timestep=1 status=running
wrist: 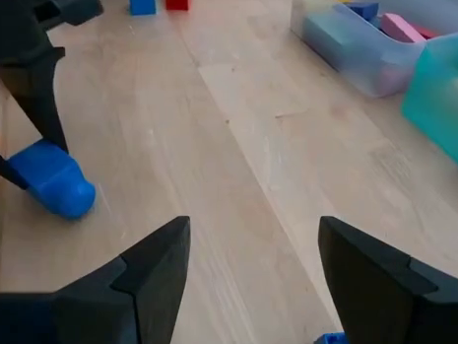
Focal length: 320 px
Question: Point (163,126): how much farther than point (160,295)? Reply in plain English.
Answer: Depth difference is 21.8 centimetres.

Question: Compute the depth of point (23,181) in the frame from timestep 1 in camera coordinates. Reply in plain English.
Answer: 20.9 centimetres from the camera.

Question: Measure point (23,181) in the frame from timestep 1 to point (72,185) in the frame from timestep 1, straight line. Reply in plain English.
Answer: The distance is about 3.2 centimetres.

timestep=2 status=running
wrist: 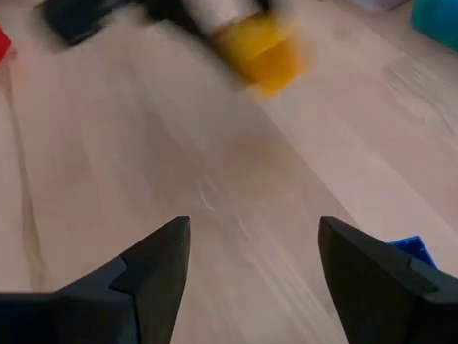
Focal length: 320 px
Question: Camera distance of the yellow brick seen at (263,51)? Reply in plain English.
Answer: That's 17.4 centimetres.

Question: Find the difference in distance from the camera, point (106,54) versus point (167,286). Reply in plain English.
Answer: The gap is 23.9 centimetres.

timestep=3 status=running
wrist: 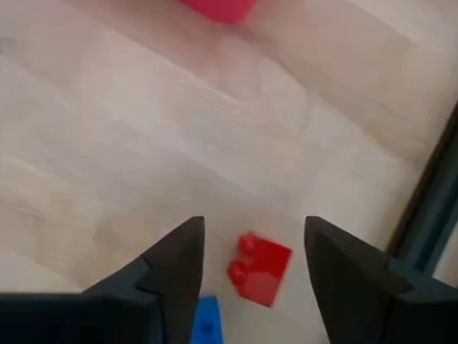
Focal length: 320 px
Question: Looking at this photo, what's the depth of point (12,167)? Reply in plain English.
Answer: Around 18.0 centimetres.

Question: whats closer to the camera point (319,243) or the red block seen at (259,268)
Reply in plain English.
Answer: That's point (319,243).

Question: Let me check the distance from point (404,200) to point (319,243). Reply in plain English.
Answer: It comes to 13.9 centimetres.

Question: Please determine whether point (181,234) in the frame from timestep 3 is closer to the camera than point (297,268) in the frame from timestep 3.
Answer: Yes.

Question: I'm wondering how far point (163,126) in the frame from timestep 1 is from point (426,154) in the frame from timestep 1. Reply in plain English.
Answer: Estimated: 24.2 centimetres.

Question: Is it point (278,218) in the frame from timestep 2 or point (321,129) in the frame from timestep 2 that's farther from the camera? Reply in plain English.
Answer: Point (321,129) in the frame from timestep 2 sits farther back.

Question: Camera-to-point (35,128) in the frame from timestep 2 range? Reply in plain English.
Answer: It's about 26.9 centimetres away.

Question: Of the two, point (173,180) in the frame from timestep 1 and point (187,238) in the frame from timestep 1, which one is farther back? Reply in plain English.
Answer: Point (173,180) in the frame from timestep 1 is the farther one.

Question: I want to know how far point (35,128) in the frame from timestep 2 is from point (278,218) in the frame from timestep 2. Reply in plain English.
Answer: The distance is about 21.7 centimetres.

